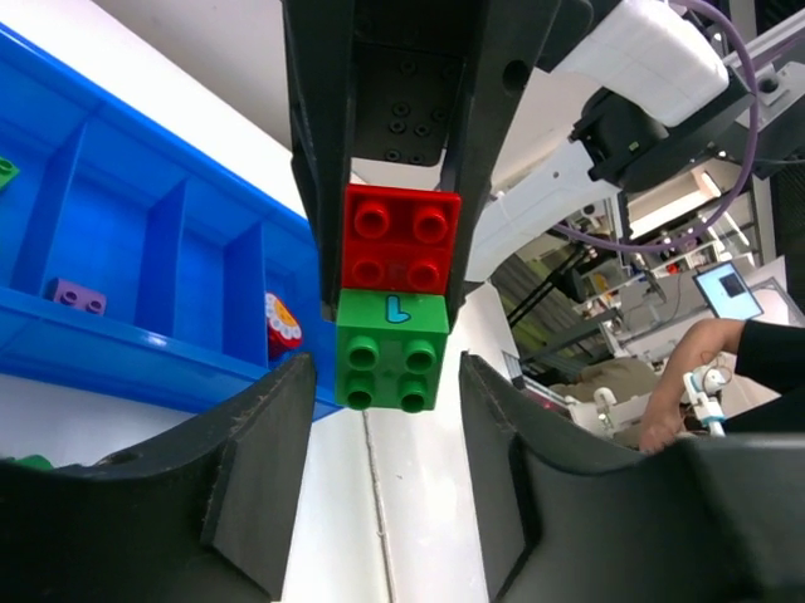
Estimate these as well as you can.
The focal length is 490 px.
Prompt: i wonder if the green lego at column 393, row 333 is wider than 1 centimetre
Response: yep

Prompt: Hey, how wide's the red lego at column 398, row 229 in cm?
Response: ~3.1 centimetres

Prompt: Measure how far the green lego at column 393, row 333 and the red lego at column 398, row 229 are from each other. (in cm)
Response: ~3.1 centimetres

